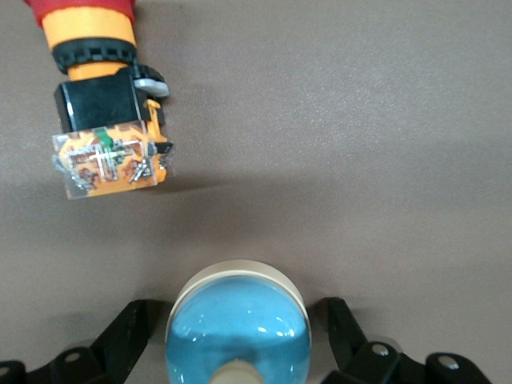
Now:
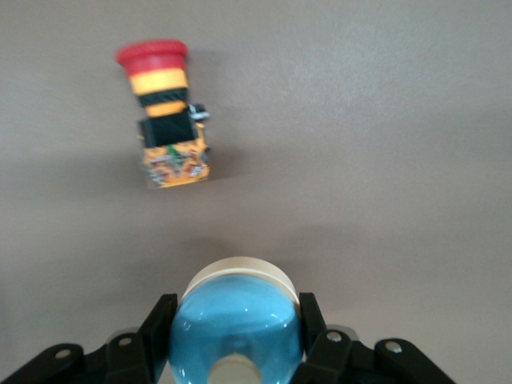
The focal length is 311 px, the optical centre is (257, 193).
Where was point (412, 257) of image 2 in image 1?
[469, 312]
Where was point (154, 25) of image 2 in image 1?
out of view
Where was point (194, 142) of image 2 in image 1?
[141, 127]
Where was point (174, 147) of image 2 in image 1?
[107, 133]
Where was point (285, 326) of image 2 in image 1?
moved
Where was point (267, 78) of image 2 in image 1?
[258, 45]
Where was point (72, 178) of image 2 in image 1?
out of view
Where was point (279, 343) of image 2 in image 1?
moved
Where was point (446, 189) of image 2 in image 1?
out of view
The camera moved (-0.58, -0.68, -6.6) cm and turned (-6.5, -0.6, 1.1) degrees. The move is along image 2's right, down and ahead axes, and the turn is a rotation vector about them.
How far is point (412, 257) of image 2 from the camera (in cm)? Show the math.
Same point in image 1: (469, 312)
Lens distortion: small
Without the rotation = (469, 312) rotated by (6.5, 0.6, -1.1) degrees = (468, 270)
Parallax in x = 468 - 412 = 56 px
Pixels from centre = 468 - 257 = 211 px
Depth = (focal length · move right - pixels from centre · move ahead) / parallax = (311 · (-0.58) - 211 · (-6.6)) / 56 = (-180.38 - (-1392.6)) / 56 = 1212.22 / 56 = 21.6 cm
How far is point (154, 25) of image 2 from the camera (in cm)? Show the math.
Same point in image 1: out of view, so can't triangulate
Depth by eye ≈ 18.3 cm
